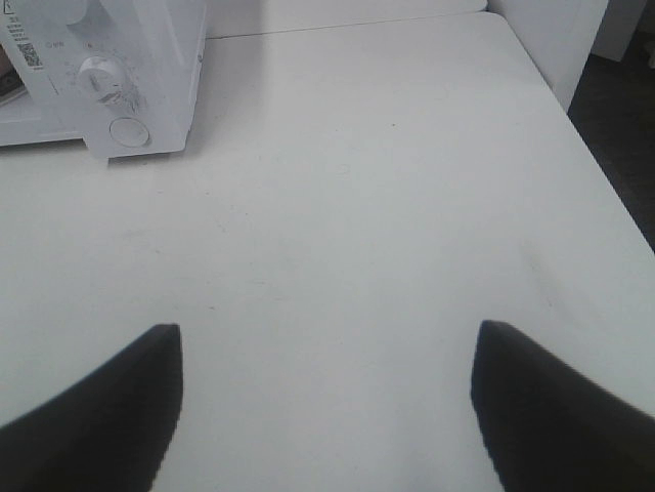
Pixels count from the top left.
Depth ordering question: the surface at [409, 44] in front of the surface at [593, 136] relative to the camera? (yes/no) yes
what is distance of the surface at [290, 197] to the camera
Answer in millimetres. It's about 493 mm away.
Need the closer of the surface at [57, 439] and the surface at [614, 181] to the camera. The surface at [57, 439] sits closer.
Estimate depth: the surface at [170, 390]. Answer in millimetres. That's 110 mm.
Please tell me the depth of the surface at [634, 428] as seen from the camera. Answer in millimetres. That's 75 mm.
